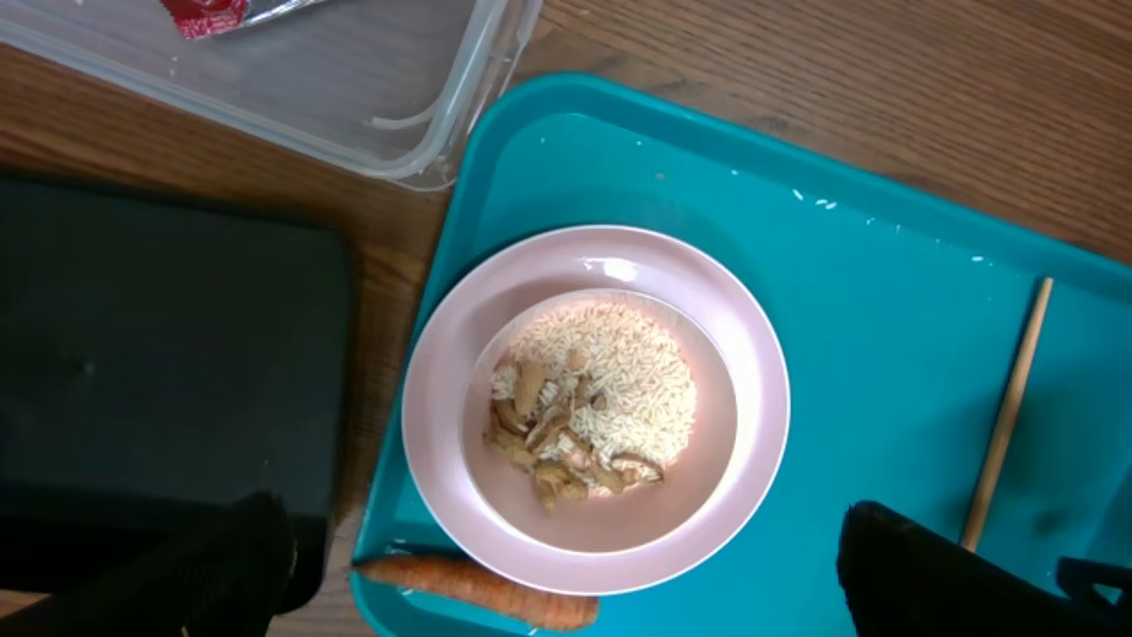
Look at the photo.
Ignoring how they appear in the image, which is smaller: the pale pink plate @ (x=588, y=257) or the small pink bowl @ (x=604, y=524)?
the small pink bowl

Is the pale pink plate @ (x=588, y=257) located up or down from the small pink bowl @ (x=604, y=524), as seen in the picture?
up

